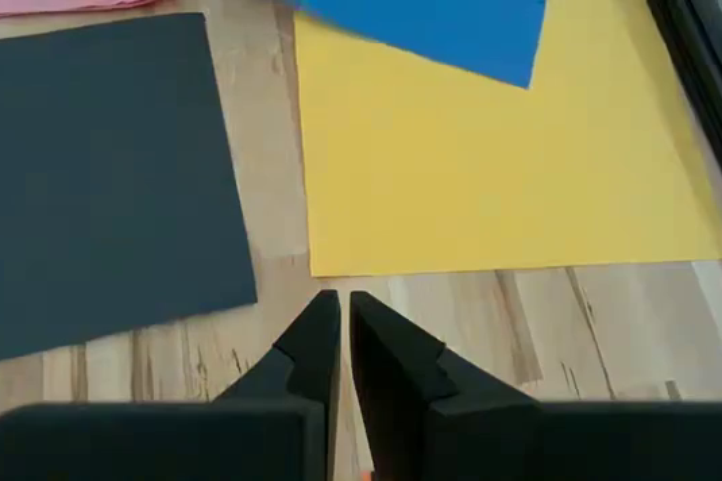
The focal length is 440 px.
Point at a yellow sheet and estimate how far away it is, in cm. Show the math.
Pixel: (483, 161)
Edge pixels: (303, 146), (671, 127)
Size in pixels = √((671 - 303)² + (146 - 127)²) = 368 px
True size ≈ 29.0 cm
Distance from the camera = focal length · true size / size in pixels = 440 · 29.0 / 368 = 34.7 cm
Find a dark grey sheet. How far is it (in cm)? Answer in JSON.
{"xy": [51, 176], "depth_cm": 29.5}
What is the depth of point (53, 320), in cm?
27.0
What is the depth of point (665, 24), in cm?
36.0
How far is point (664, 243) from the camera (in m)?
0.31
